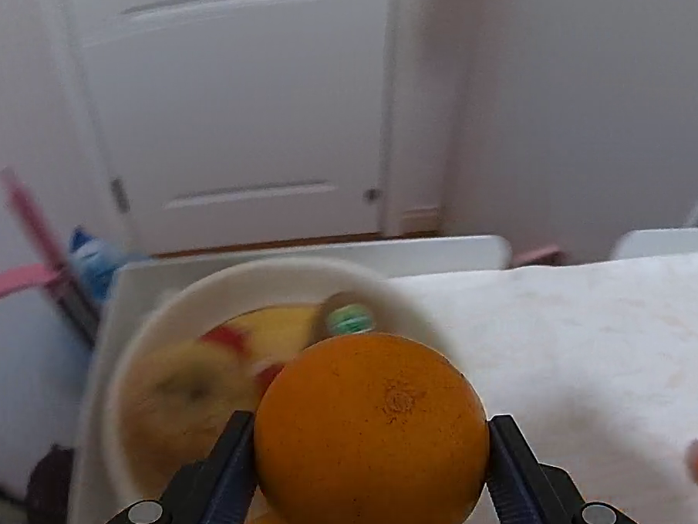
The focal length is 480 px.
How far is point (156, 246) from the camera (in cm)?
131.4
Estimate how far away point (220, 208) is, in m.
1.26
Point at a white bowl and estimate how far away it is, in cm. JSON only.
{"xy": [237, 290], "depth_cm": 28.9}
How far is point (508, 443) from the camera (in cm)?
10.5
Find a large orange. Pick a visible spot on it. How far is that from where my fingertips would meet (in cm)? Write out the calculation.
Where the fingertips would meet: at (373, 428), depth ≈ 13.1 cm
Large orange: at (370, 433), depth ≈ 10.0 cm
Forward = object depth - fingertip depth = 10.0 - 13.1 = -3.1 cm
Right of the fingertips ≈ -0.1 cm
Down from the fingertips ≈ -0.7 cm
Distance = √(forward² + right² + down²) = √((-3.1)² + (-0.1)² + (-0.7)²) = 3.2 cm
